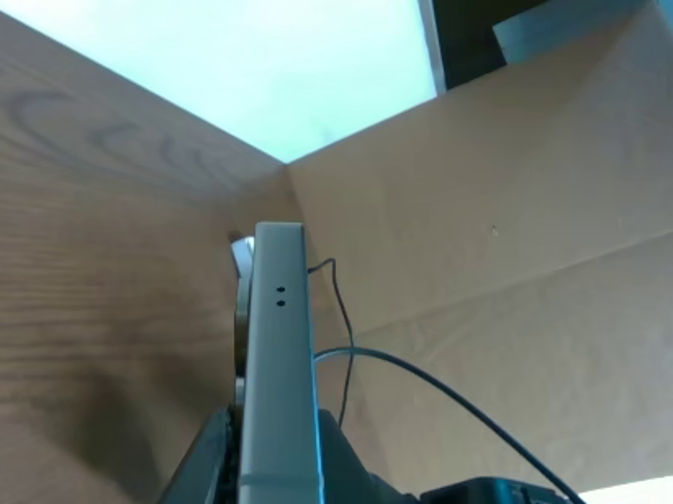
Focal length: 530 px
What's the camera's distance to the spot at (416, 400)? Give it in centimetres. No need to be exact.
The distance from the camera to the spot at (416, 400) is 109 centimeters.
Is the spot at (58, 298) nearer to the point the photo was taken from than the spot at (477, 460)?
yes
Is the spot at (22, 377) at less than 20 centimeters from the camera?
no
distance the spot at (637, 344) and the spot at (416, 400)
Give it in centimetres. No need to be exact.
The spot at (416, 400) lies at a distance from the spot at (637, 344) of about 41 centimeters.
